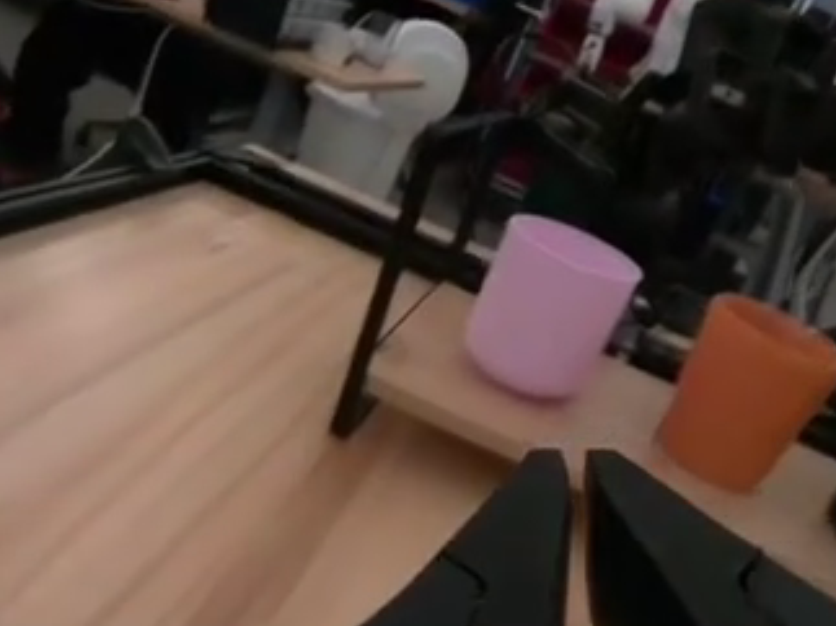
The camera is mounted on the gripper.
The maximum extent of the orange mug is roughly 12.0cm.
From the viewpoint of this photo, the orange mug is 48.3cm away.
The orange mug measures 7.9cm across.
